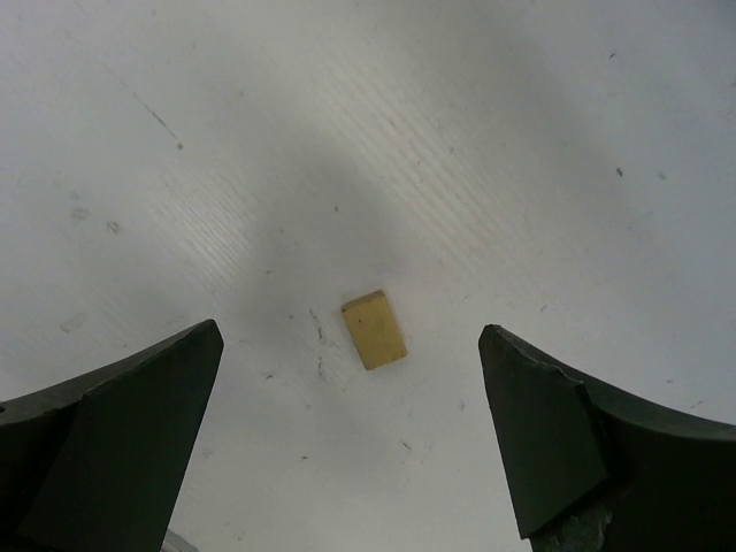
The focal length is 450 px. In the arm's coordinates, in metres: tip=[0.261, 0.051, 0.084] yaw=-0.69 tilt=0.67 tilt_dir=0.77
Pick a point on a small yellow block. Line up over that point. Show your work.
Small yellow block: pixel (375, 330)
Going straight down, the gripper lands at: (342, 285)
Offset right in the picture ≈ 0.015 m
Offset up in the picture ≈ -0.019 m
Picture right, in the arm's axes = (cos(yaw), sin(yaw)) = (cos(-0.69), sin(-0.69)) = (0.771, -0.637)
Picture up, in the arm's axes = (-sin(yaw), cos(yaw)) = (0.637, 0.771)
Move = offset right × picture right + offset up × picture up = 0.015 × (0.771, -0.637) + (-0.019) × (0.637, 0.771) = (-0.001, -0.024) m
Goal = tip + move = (0.261, 0.051) + (-0.001, -0.024) = (0.260, 0.027) m
Distance to move = √((-0.001)² + (-0.024)²) = 0.024 m
Lined up before the move (within 0.02 m)? 0.024 ≥ 0.02, so no
